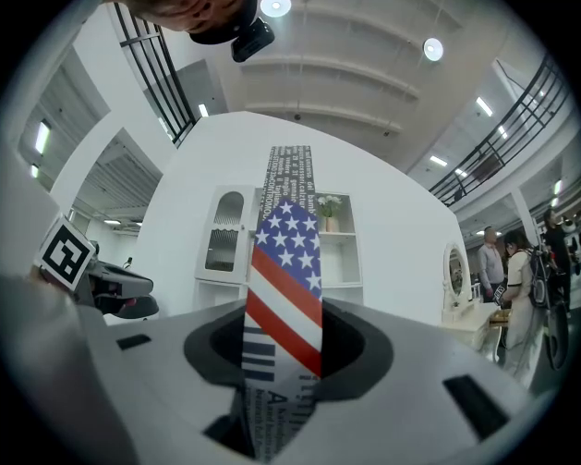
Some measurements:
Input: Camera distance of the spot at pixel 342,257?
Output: ~1.02 m
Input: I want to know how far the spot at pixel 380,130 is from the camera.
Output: ~3.27 m
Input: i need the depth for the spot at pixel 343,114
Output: ~3.12 m
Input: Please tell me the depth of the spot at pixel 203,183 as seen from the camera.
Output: ~1.22 m
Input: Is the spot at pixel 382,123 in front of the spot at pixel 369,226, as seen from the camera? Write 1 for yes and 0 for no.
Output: 0
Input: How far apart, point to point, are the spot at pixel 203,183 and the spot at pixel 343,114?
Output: ~4.19 m
